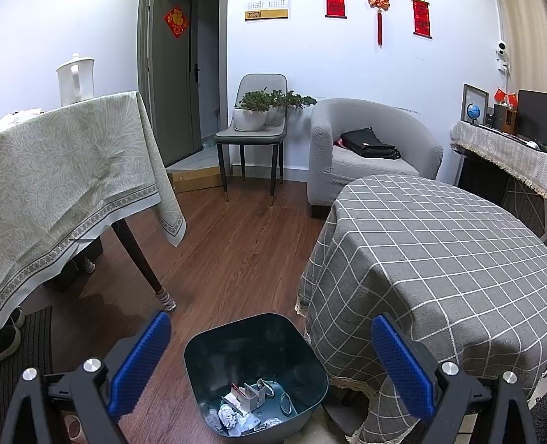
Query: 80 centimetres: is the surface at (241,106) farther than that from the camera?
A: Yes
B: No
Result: A
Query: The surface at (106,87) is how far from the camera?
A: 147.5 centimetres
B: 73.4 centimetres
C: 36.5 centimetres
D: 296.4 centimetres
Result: A
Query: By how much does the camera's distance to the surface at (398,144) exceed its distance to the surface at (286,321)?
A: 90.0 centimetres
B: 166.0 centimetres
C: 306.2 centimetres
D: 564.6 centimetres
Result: A
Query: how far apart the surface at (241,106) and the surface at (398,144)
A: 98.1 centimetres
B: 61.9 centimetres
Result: A
